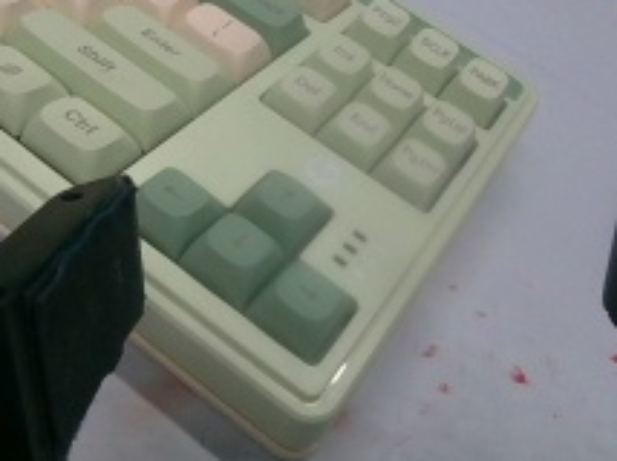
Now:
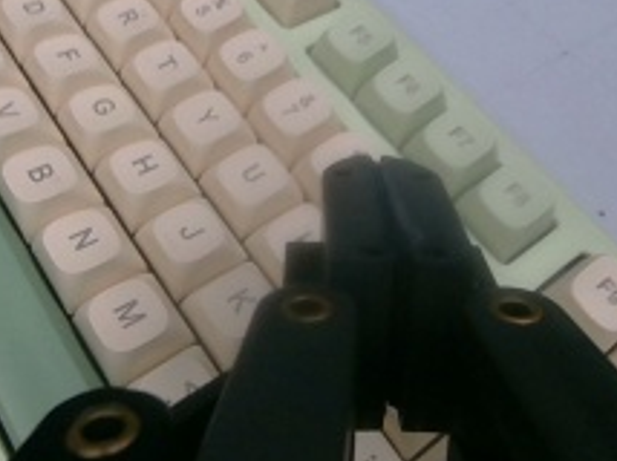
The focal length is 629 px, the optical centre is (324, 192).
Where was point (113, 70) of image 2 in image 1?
out of view
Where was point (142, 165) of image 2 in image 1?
out of view
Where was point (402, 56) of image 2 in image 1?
out of view
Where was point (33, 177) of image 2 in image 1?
out of view
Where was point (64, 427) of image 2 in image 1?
on the gripper
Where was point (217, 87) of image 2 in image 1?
out of view
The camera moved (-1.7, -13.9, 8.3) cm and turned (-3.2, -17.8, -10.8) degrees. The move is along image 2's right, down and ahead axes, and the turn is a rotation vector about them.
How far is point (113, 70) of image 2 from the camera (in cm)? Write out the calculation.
Match in image 1: out of view, so can't triangulate
Depth ≈ 15.3 cm
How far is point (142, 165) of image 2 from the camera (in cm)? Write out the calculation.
Match in image 1: out of view, so can't triangulate
Depth ≈ 13.7 cm
